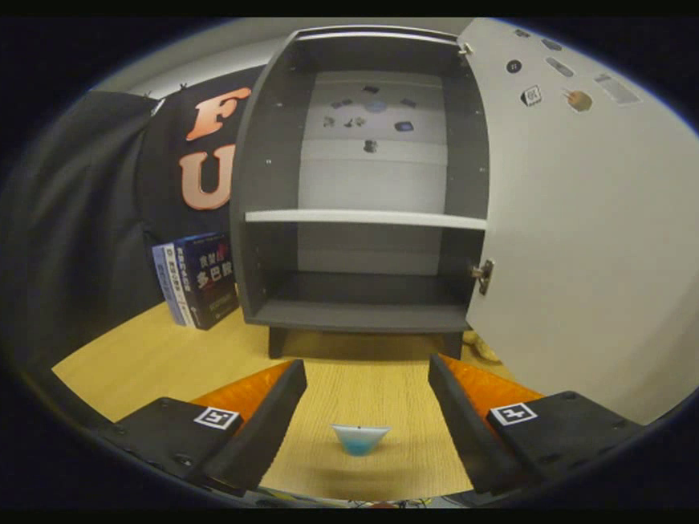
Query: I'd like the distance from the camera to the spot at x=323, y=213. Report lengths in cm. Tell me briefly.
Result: The spot at x=323, y=213 is at a depth of 30.9 cm.
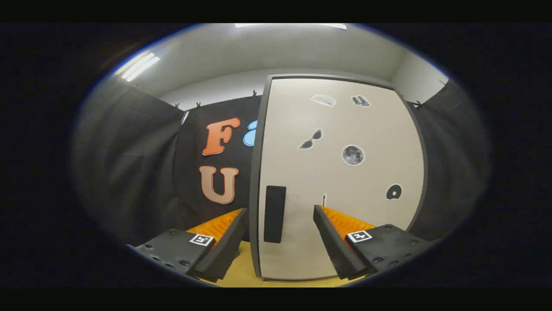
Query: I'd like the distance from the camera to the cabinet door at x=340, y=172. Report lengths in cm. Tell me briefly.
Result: The cabinet door at x=340, y=172 is at a depth of 25.2 cm.
